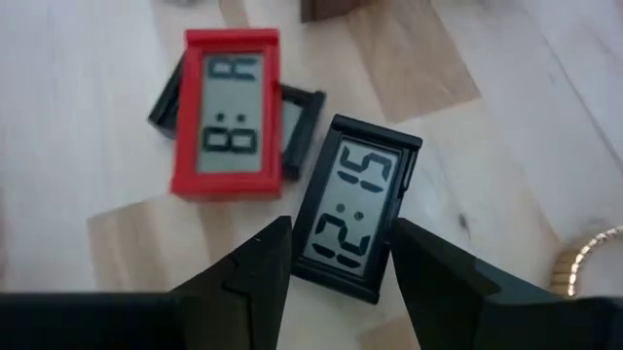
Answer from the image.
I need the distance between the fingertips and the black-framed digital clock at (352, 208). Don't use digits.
One centimetre.
